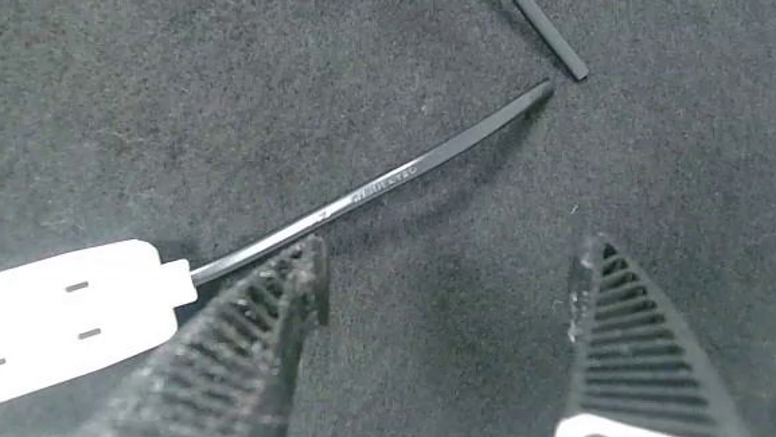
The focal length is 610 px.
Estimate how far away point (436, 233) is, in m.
0.182
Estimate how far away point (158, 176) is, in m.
0.176
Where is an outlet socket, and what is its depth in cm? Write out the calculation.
Pixel: (62, 323)
Endpoints: (51, 259), (84, 374)
Span in the image = √((84 - 51)² + (374 - 259)²) = 120 px
Physical span ≈ 2.9 cm
Distance = focal length × physical span / span in the image = 610 × 2.9 / 120 = 14.7 cm
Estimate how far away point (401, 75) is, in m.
0.189
